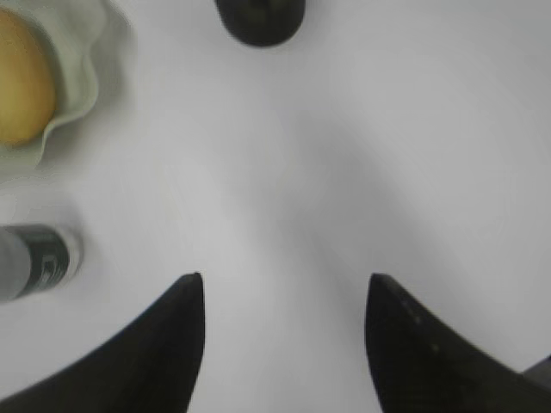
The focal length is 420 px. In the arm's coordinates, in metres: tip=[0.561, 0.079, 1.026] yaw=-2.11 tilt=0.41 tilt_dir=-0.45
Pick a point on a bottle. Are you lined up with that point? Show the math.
Bottle: pixel (40, 255)
Where the gripper would land: (290, 243)
Error right in the image: about -0.181 m
Error up in the image: about -0.006 m
Image right, in the arm's axes = (cos(yaw), sin(yaw)) = (cos(-2.11), sin(-2.11)) = (-0.513, -0.858)
Image up, in the arm's axes = (-sin(yaw), cos(yaw)) = (0.858, -0.513)
Move = error right * image right + error up * image up = -0.181 * (-0.513, -0.858) + (-0.006) * (0.858, -0.513) = (0.088, 0.158) m
Target = tip + move = (0.561, 0.079) + (0.088, 0.158) = (0.649, 0.237) m
Length of the move = sqrt(0.088^2 + 0.158^2) = 0.181 m
Lined up (within 0.02 m)? 0.181 >= 0.02, so no
